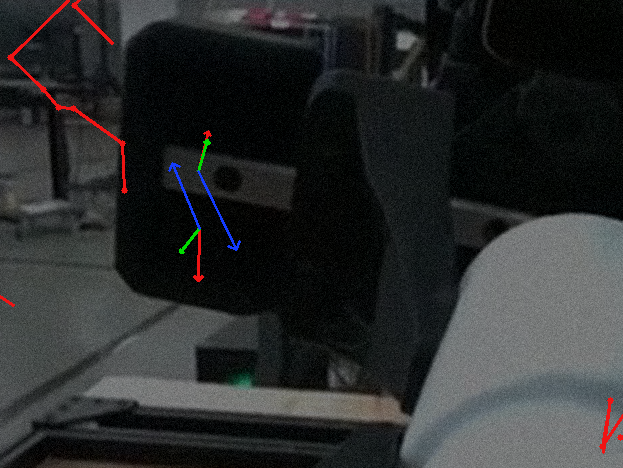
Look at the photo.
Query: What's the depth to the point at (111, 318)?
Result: About 452.1 cm
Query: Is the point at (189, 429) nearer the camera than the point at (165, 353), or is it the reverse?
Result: The point at (189, 429)
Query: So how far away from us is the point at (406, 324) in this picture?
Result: About 14.2 cm
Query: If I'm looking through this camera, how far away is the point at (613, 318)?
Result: About 9.8 cm
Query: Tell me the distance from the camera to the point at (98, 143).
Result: About 619.4 cm
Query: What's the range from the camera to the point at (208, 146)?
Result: About 20.4 cm
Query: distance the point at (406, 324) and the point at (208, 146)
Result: About 8.0 cm
